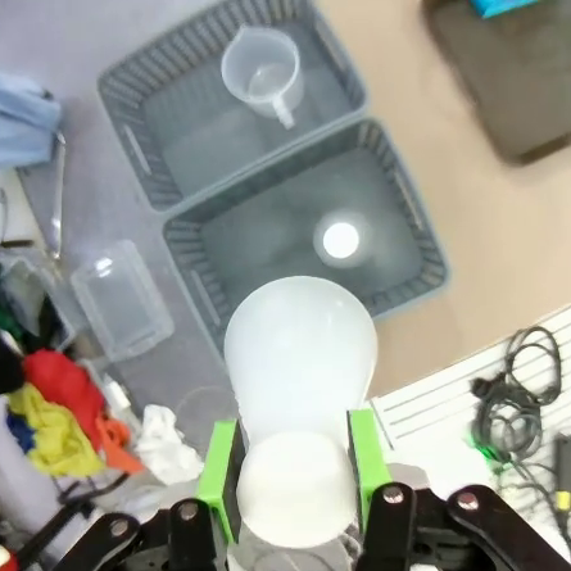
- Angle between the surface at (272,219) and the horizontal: 1°
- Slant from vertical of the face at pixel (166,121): 89°
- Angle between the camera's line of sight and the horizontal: 79°
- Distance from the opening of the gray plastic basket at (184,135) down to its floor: 110 mm
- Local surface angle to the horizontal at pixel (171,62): 87°
